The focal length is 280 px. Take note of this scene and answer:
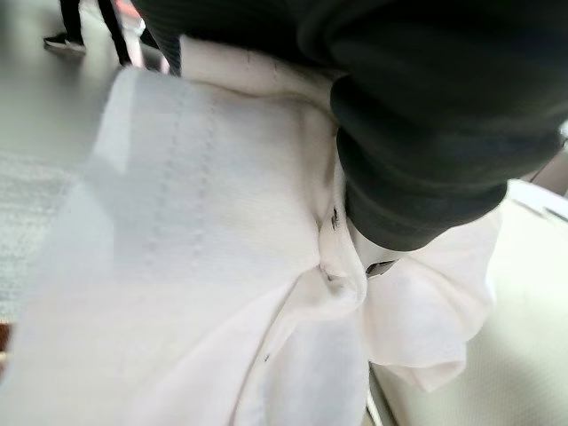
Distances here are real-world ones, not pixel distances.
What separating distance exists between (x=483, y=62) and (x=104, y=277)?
90 millimetres

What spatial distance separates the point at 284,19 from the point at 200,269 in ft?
0.189

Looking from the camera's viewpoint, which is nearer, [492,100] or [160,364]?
[492,100]

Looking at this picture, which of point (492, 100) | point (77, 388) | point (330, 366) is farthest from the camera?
point (330, 366)

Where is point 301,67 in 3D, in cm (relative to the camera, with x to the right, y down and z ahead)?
(0.3, -3.8, 6.5)

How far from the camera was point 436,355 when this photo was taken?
112mm

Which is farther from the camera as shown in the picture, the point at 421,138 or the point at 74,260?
the point at 74,260

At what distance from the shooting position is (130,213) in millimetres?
69

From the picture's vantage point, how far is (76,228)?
8.6cm

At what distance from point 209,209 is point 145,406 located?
6.4 cm

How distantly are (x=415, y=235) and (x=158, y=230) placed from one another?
0.063 metres

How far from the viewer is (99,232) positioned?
91 millimetres

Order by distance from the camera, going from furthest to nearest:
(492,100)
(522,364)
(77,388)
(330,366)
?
(522,364)
(330,366)
(77,388)
(492,100)

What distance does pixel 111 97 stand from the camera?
0.081 m

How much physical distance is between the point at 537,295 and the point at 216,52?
0.360 meters

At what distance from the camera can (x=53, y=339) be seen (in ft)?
0.229

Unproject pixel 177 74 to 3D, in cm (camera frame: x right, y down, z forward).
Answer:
(-3.2, -4.3, 7.7)

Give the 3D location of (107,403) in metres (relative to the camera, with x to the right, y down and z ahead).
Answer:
(-0.049, 0.047, 0.073)

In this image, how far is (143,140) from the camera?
8.2 centimetres

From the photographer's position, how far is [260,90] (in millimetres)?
71

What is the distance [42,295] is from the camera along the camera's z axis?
70 millimetres

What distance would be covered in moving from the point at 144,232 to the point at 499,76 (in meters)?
0.074
